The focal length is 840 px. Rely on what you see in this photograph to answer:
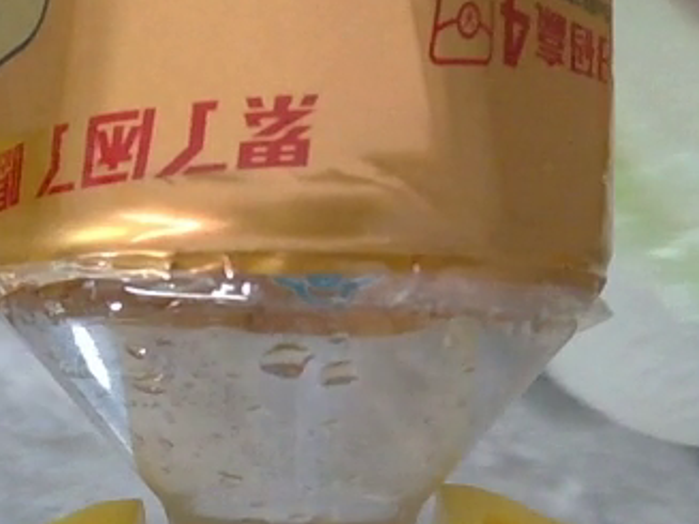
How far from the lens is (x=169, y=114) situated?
0.061 meters

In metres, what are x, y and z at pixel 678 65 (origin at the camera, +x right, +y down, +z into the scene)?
(0.070, -0.042, 0.183)

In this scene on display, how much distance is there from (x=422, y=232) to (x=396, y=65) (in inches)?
0.51

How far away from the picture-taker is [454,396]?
7.1cm

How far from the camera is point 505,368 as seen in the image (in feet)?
0.247

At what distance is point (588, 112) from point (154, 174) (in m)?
0.042

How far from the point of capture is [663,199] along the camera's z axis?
0.695 ft

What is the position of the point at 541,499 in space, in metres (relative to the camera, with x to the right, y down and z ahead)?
(0.095, 0.119, 0.433)

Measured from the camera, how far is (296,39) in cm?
6.1

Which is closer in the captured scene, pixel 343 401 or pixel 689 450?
pixel 343 401

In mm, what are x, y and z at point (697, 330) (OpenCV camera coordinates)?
(116, 23, 292)

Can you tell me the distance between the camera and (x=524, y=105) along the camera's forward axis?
0.238 feet

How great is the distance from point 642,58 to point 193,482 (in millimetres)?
158

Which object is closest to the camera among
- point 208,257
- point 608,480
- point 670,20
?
point 208,257

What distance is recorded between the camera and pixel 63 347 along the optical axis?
0.222ft

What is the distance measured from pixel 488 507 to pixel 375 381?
0.028 metres

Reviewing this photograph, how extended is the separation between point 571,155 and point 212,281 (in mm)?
36

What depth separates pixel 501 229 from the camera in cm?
6.8

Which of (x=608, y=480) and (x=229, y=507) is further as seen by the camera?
(x=608, y=480)

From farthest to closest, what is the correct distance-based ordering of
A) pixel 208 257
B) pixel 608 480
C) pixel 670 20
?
pixel 608 480 → pixel 670 20 → pixel 208 257

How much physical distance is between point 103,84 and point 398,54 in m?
0.023

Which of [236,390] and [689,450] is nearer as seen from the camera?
[236,390]

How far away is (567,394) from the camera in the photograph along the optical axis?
451 millimetres
